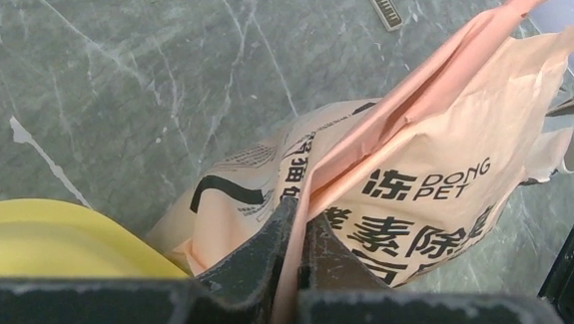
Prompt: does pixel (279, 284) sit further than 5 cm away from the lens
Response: yep

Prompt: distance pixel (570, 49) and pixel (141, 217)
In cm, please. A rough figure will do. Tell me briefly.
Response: Straight line: 29 cm.

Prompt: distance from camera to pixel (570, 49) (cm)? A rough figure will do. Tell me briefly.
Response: Approximately 14 cm.

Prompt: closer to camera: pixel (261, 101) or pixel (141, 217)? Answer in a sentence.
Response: Pixel (141, 217) is the nearer one.

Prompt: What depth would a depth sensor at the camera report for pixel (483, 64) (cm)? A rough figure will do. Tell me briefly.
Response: Close to 12 cm.

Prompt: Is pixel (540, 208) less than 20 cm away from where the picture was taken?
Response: nope

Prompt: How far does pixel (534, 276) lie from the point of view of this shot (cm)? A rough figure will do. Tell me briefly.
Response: Depth: 45 cm.

